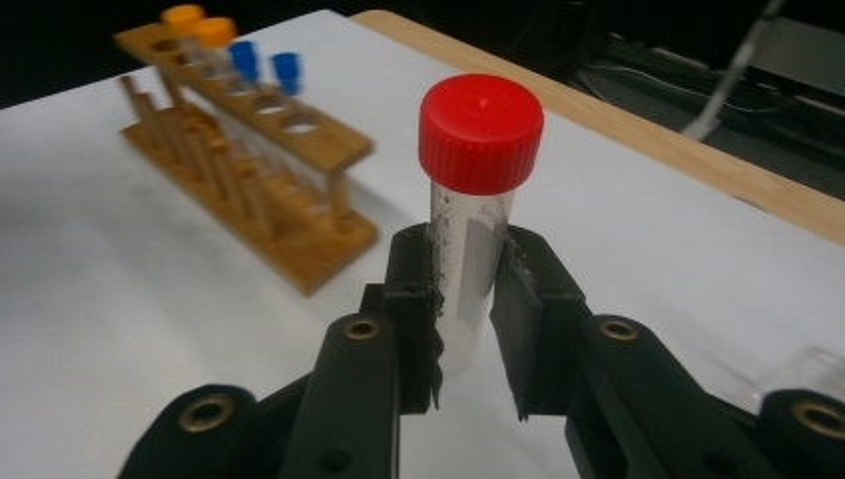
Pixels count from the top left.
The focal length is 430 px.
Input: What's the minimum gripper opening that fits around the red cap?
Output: Approx. 1.6 cm
